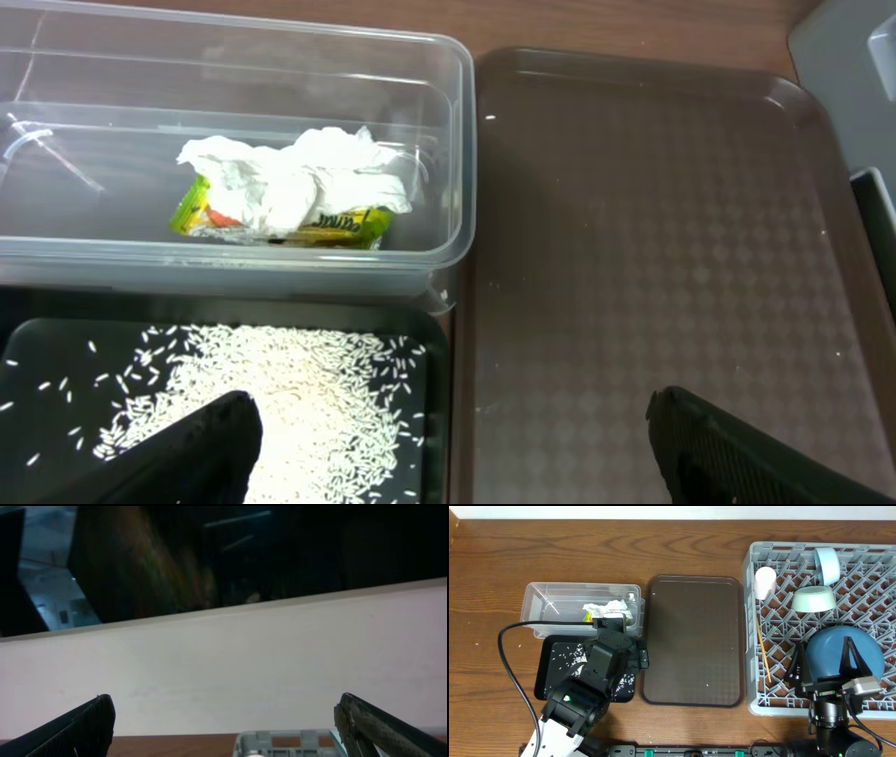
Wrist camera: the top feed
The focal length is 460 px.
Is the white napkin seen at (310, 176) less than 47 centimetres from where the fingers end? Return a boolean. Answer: true
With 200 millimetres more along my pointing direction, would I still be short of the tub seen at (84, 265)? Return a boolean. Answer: false
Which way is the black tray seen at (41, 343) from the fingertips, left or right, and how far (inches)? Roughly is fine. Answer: 10 inches left
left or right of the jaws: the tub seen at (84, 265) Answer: left
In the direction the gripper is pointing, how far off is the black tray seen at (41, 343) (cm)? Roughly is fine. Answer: approximately 14 centimetres
